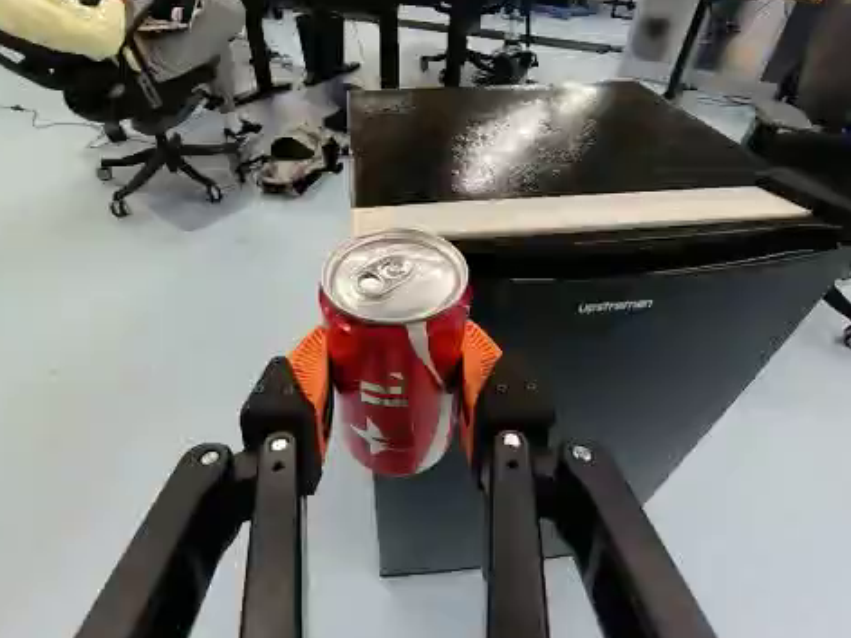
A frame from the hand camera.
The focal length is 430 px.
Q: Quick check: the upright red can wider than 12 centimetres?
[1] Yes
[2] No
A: 2
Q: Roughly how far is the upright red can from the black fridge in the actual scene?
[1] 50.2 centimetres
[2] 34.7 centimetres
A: 2
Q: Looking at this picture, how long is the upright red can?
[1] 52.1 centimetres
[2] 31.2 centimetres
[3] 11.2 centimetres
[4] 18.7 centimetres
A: 3
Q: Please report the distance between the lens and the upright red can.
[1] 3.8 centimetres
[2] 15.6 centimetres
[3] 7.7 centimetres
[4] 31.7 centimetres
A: 2
